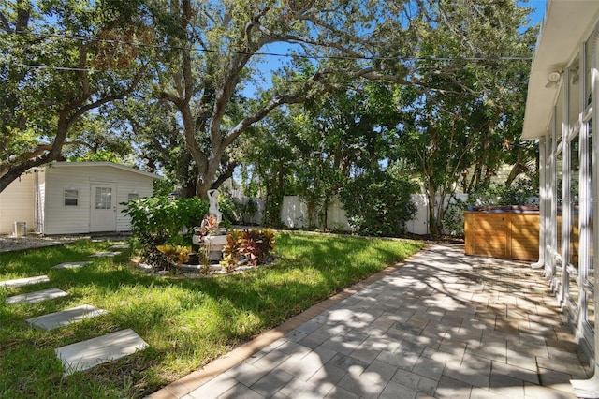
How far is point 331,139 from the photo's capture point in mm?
10203

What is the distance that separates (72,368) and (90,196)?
939 centimetres

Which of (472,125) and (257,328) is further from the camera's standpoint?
(472,125)

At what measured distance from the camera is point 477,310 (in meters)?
3.24

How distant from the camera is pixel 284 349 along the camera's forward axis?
2355 millimetres

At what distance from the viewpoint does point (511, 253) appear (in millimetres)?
6008

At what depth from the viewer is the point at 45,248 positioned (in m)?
6.58

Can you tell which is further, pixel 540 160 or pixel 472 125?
pixel 472 125

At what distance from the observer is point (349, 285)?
4.16 metres

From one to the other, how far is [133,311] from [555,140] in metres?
5.78

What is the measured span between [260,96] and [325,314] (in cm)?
1020

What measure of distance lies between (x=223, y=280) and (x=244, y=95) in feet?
37.4

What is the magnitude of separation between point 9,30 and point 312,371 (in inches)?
349

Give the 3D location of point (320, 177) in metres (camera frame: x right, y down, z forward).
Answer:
(0.79, -0.83, 10.66)

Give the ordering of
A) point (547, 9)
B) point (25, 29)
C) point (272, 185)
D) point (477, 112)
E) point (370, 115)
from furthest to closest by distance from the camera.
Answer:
point (272, 185), point (370, 115), point (477, 112), point (25, 29), point (547, 9)

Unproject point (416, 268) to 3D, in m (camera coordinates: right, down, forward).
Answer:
(2.17, 1.27, 5.26)

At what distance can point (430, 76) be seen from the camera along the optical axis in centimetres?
690

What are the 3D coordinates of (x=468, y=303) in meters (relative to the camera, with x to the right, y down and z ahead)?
(2.05, 1.27, 3.45)

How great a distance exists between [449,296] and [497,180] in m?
9.92

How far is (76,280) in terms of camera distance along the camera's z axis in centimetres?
404

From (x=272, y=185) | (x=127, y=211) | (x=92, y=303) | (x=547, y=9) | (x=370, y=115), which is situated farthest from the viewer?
(x=272, y=185)

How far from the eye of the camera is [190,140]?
866cm

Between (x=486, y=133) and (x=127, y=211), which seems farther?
(x=486, y=133)
